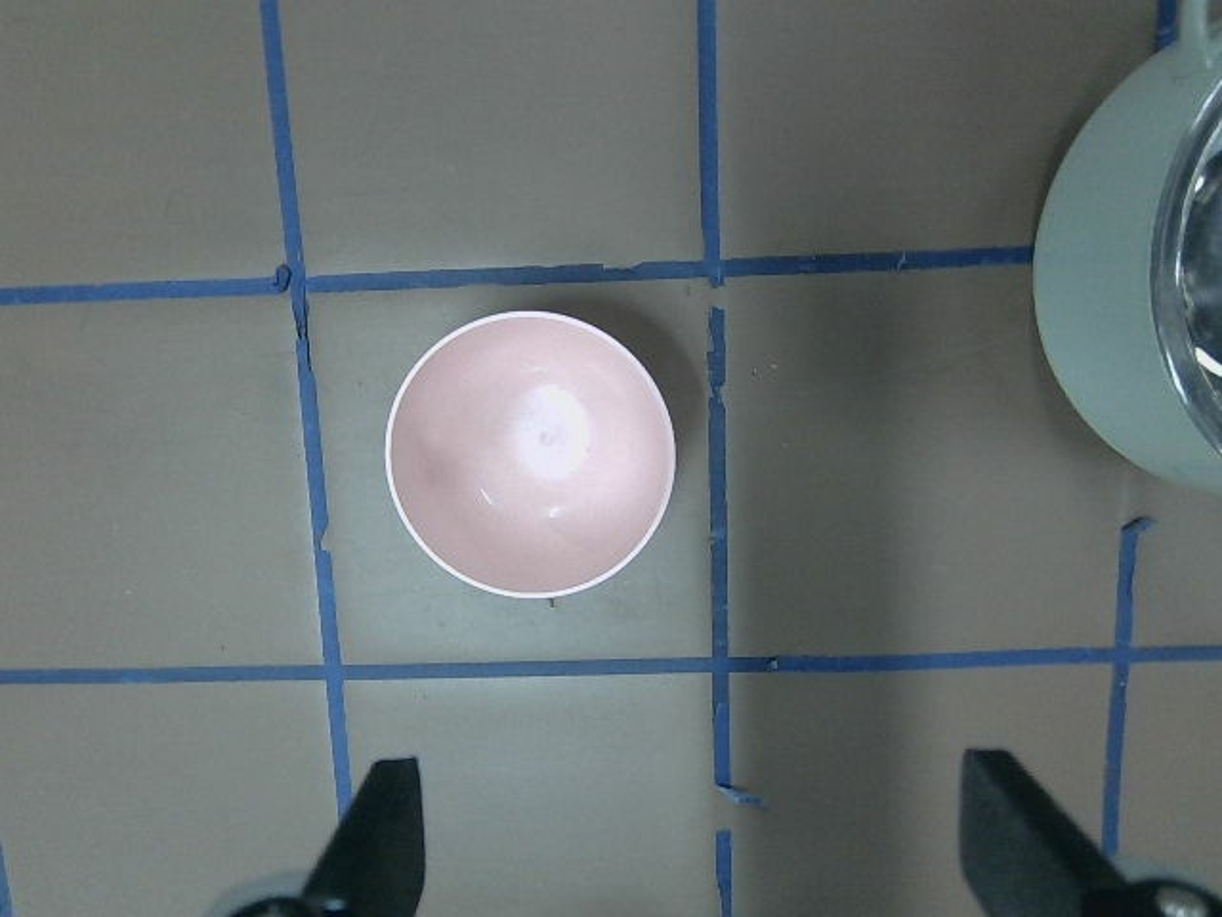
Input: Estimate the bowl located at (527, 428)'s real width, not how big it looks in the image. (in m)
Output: 0.154
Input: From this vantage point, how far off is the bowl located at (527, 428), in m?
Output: 0.513
